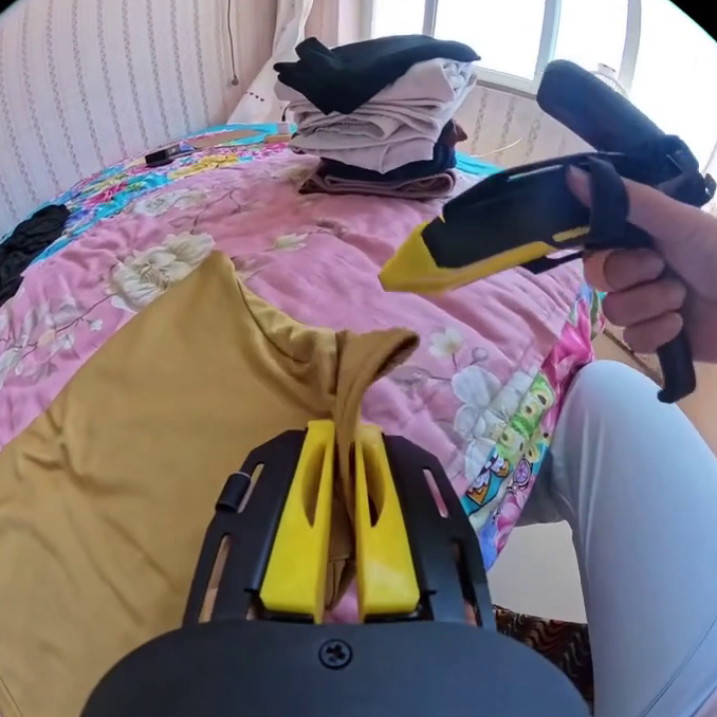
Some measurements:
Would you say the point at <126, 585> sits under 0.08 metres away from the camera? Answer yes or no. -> no
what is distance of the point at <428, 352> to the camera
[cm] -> About 27.2 centimetres.
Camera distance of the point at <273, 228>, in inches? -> It's roughly 16.9 inches from the lens.
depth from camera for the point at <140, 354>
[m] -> About 0.248 metres from the camera.
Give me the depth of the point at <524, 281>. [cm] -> Around 37.9 centimetres.
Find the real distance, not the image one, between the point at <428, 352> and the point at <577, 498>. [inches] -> Approximately 9.5 inches.
